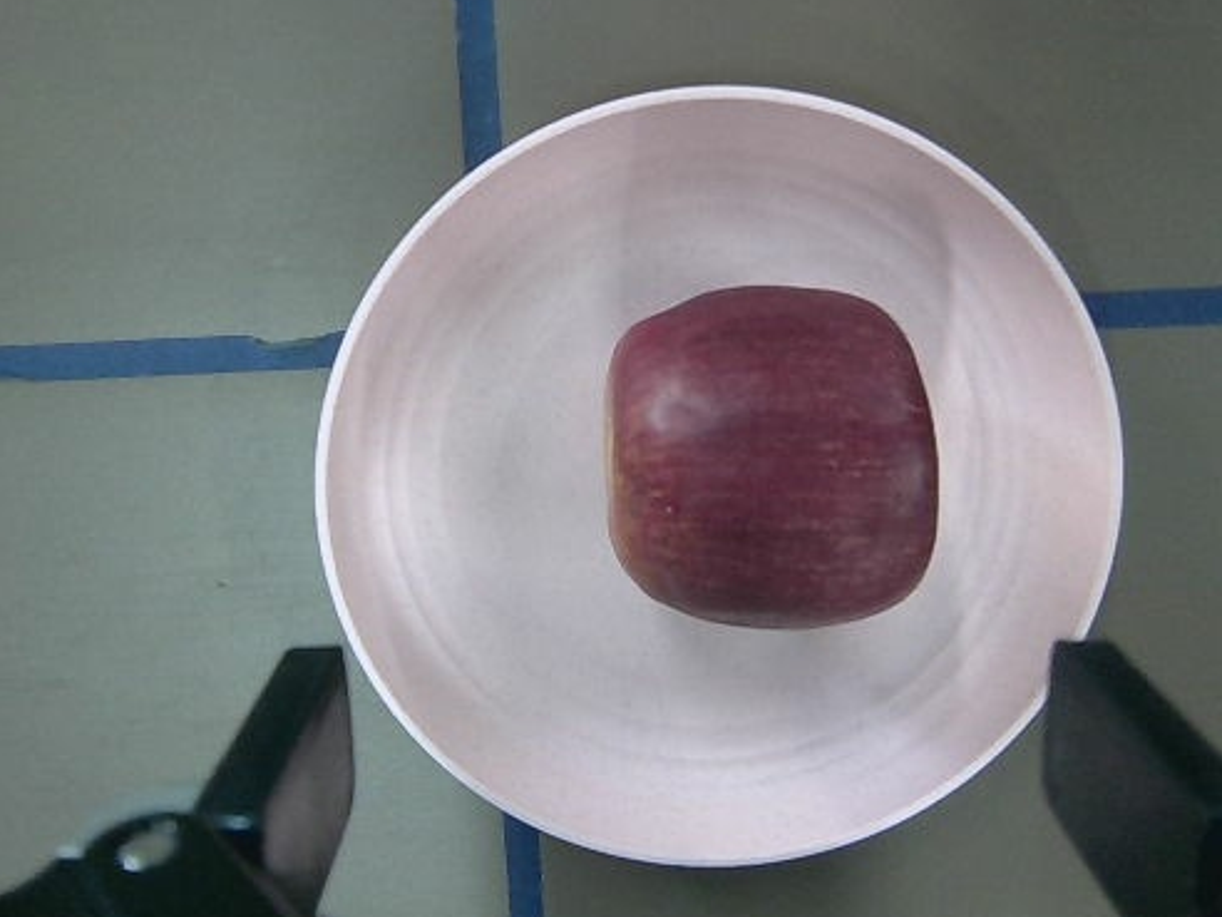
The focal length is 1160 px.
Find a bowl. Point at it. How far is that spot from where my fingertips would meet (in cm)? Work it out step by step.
Where the fingertips would meet: pixel (695, 675), depth ~ 15.9 cm
Bowl: pixel (644, 731), depth ~ 31.8 cm
Forward = object depth - fingertip depth = 31.8 - 15.9 = 15.9 cm
Right of the fingertips ~ -0.2 cm
Down from the fingertips ~ 5.4 cm
Total distance = sqrt(forward**2 + right**2 + down**2) = sqrt(15.9**2 + (-0.2)**2 + 5.4**2) = 16.8 cm
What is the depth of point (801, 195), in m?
0.288
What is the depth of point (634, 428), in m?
0.239
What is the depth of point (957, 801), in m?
0.329
